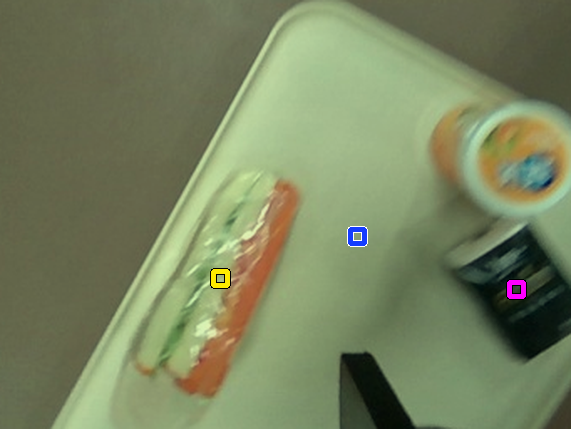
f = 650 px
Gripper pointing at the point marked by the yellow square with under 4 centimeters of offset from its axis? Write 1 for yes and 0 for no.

0

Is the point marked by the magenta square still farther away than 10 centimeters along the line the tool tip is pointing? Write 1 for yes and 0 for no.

1

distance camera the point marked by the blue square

About 40.6 centimeters.

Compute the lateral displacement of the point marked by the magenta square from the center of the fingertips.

Right: 19.1 centimeters.

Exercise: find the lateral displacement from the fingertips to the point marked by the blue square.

Right: 11.0 centimeters.

